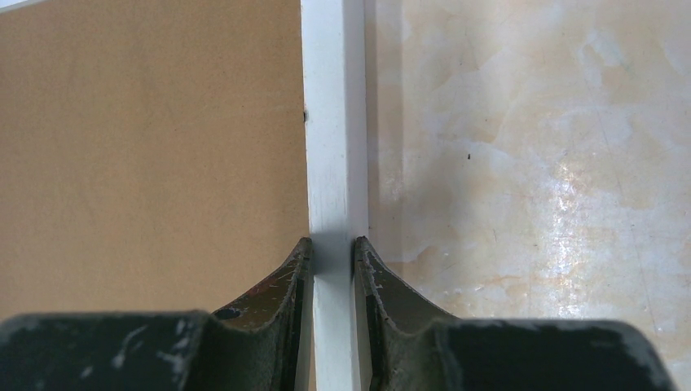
Operator: Let me know the depth of point (667, 261).
Robot: About 12.5 cm
Operator: Let me know the depth of point (637, 325).
Robot: About 13.0 cm
Operator: Let me know the depth of point (122, 127).
Robot: About 18.6 cm
Operator: Let me know the depth of point (50, 167).
Robot: About 21.2 cm
Operator: Let me know the depth of point (475, 307).
Robot: About 15.1 cm
Operator: Let me know the depth of point (138, 213).
Robot: About 19.0 cm
Operator: What's the distance to point (199, 248) from the camera position?
Robot: About 18.0 cm
